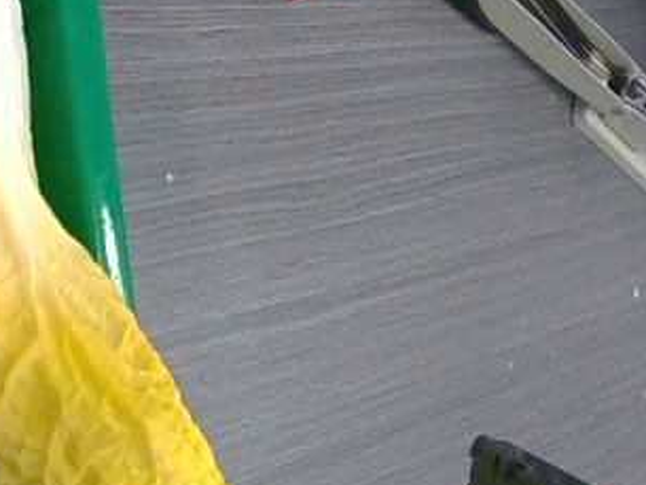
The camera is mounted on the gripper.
Input: More than 46 centimeters between the camera and the point at <62, 106>?
(1) Yes
(2) No
Output: 2
Input: Need the farther of the point at <119, 60> and the point at <513, 191> from the camera.
(1) the point at <119, 60>
(2) the point at <513, 191>
Output: 2
Input: how far is it the point at <119, 60> to the point at <513, 191>
(1) 21.3 centimeters
(2) 36.5 centimeters
Output: 1
Input: Report the depth value at the point at <608, 270>.
(1) 98.8 centimeters
(2) 47.5 centimeters
Output: 2
